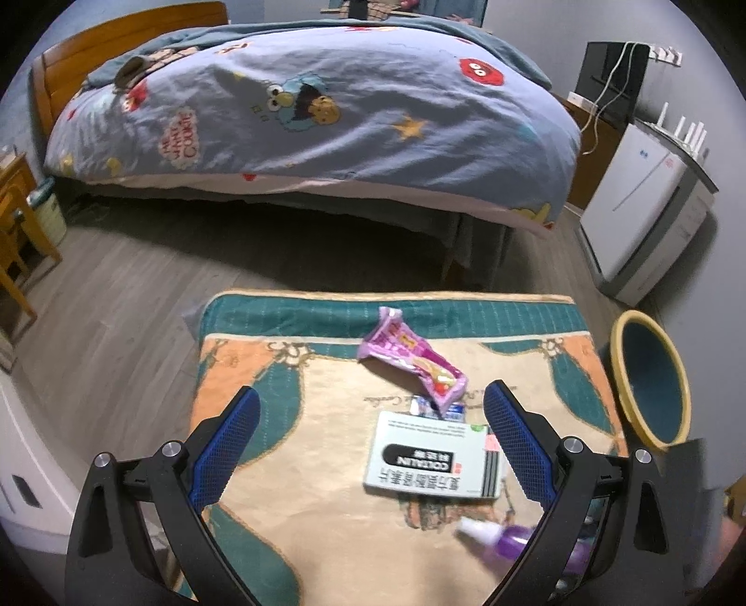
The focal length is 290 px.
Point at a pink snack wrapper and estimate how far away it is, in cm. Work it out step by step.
Location: (410, 361)
Endpoints: (374, 330), (463, 394)
Size in the image = √((463 − 374)² + (394 − 330)²) = 110 px
Physical size ≈ 11.1 cm
Distance from the camera = focal length × physical size / size in the image = 290 × 11.1 / 110 = 29.3 cm
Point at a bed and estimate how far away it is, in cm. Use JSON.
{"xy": [327, 117], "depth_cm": 41.1}
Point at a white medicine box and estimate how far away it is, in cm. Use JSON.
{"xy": [434, 459], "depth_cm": 22.5}
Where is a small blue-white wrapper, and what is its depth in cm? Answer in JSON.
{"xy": [438, 410], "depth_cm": 26.1}
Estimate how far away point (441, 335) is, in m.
0.325
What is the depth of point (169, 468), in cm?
5.4
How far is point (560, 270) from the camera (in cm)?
80.7
